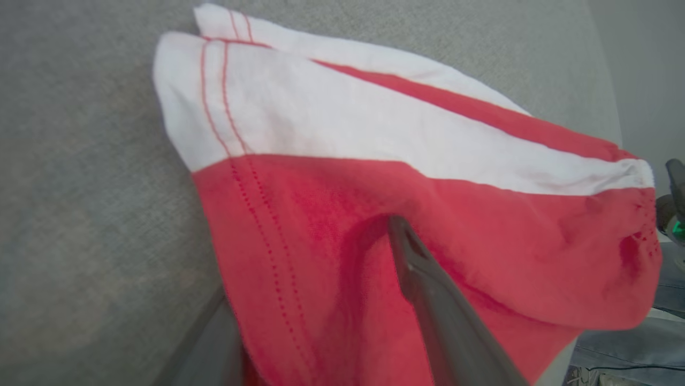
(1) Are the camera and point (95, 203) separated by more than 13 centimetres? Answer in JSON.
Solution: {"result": false}
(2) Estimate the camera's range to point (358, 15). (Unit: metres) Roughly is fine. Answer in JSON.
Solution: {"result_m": 0.14}
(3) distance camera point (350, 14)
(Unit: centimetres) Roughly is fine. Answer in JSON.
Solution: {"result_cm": 13}
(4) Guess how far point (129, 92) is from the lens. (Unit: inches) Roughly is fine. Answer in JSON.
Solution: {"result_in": 3}
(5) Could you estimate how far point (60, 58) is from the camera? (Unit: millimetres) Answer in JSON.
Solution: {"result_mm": 69}
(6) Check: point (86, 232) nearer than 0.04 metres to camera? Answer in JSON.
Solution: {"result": false}
